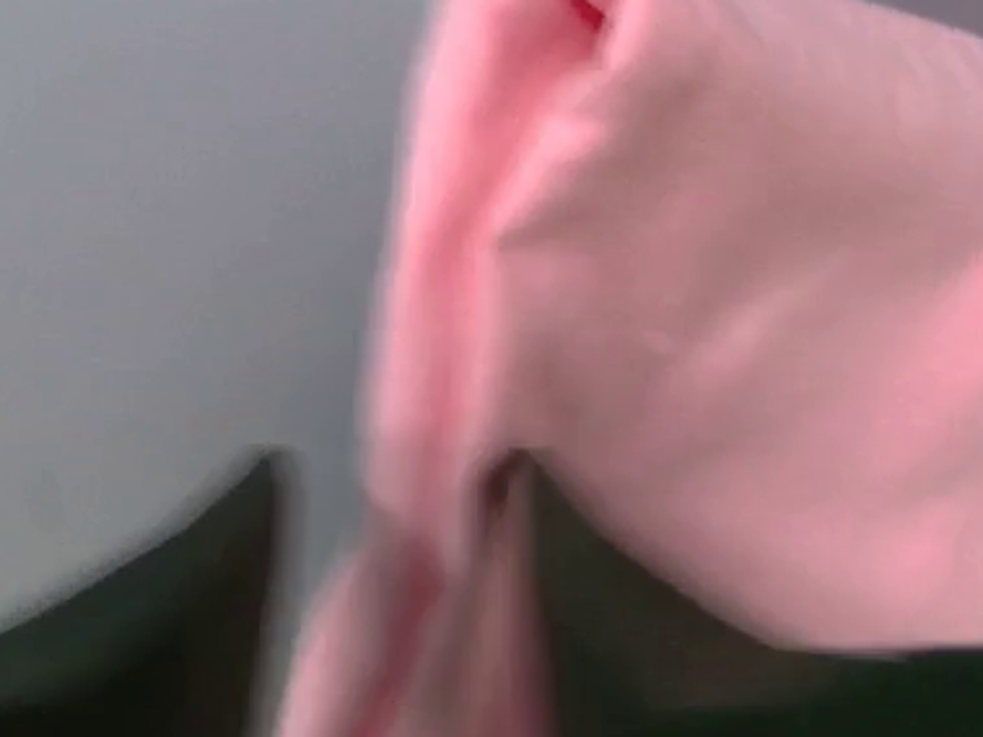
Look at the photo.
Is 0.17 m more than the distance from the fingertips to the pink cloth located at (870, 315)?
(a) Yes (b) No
a
